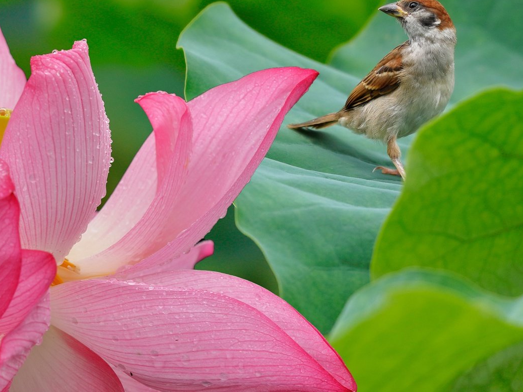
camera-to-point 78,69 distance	506 mm
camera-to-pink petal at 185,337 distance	503 mm
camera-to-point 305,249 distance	612 mm
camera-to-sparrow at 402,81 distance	595 mm
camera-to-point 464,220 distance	515 mm
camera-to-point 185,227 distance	552 mm
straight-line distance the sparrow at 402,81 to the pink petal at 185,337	172 mm
